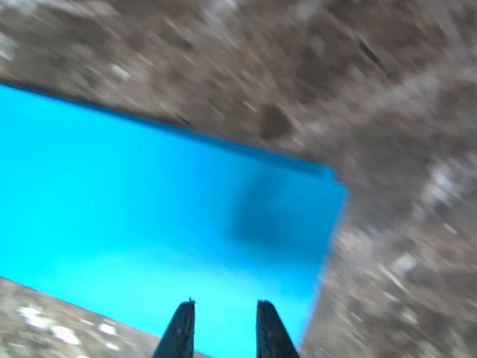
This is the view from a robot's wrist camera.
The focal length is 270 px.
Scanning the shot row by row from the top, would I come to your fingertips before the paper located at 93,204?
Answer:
no
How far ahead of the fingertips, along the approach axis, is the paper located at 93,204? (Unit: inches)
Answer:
2 inches
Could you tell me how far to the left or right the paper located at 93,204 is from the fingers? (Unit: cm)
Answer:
7 centimeters to the left
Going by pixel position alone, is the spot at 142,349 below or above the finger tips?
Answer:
below
